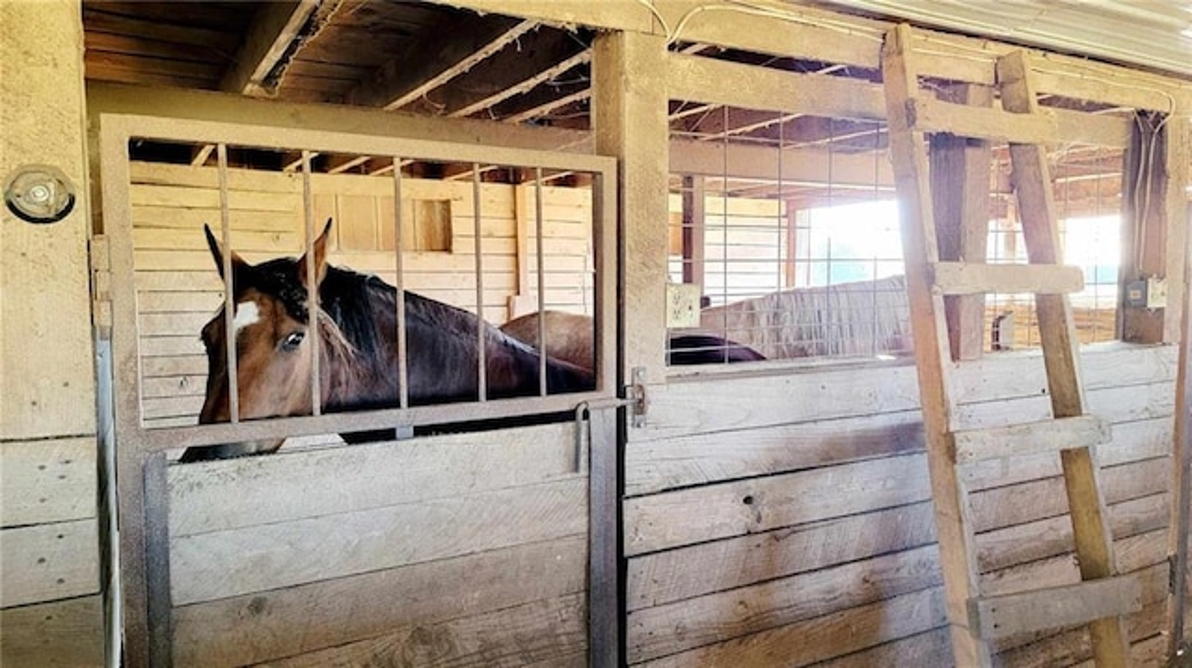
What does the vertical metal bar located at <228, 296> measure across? The vertical metal bar located at <228, 296>: about 0.02 m.
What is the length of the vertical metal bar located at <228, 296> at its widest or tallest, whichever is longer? It's about 0.67 m long.
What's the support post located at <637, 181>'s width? Best guess: 0.15 m.
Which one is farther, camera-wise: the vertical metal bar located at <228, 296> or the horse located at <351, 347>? My answer is the horse.
